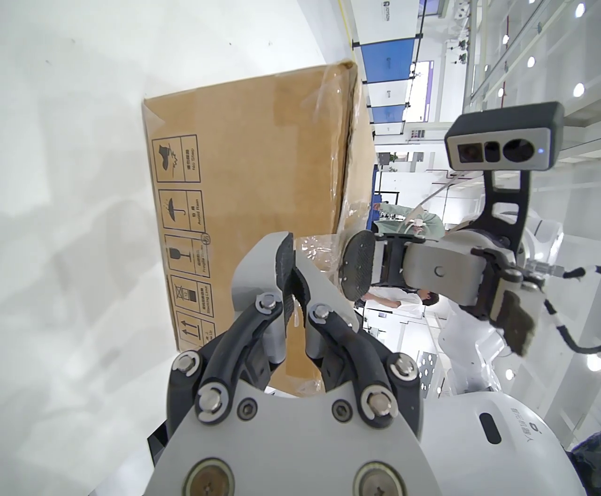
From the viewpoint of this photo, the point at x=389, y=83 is 4.53 m away.
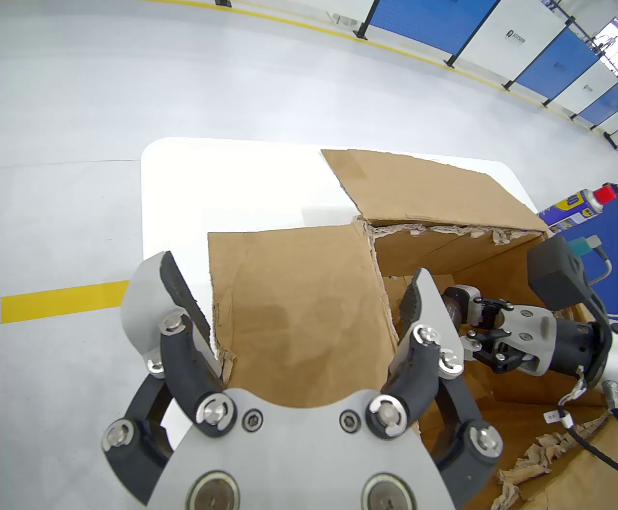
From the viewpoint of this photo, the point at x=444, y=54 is 2.66 m away.
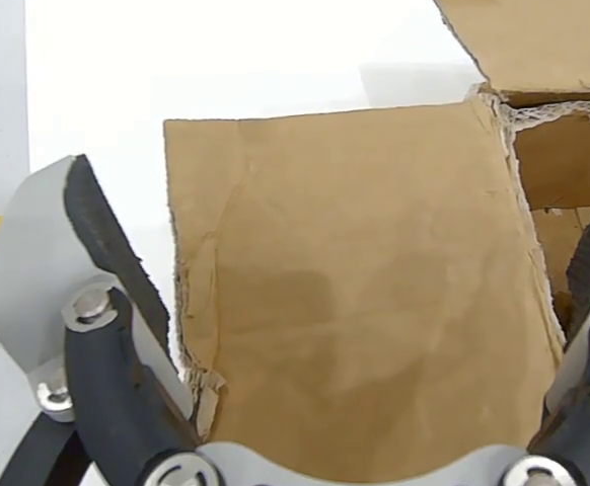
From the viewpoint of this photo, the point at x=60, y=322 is 0.10 m away.
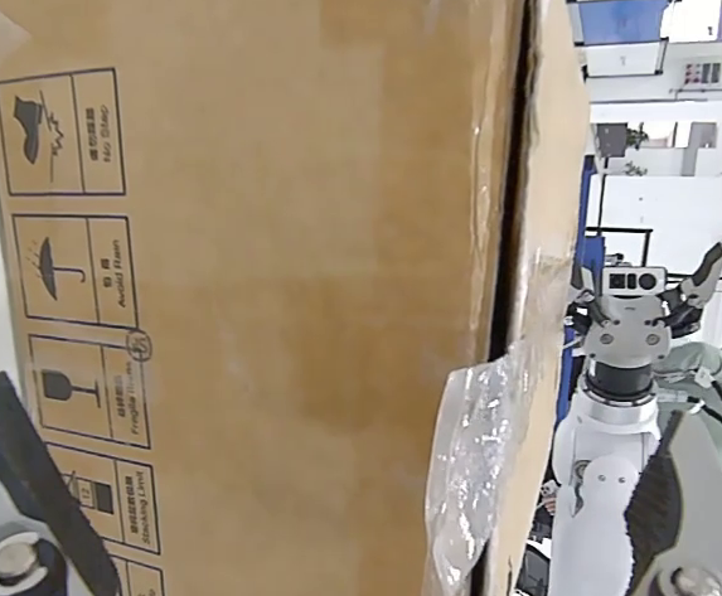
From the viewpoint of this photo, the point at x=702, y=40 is 5.48 m away.
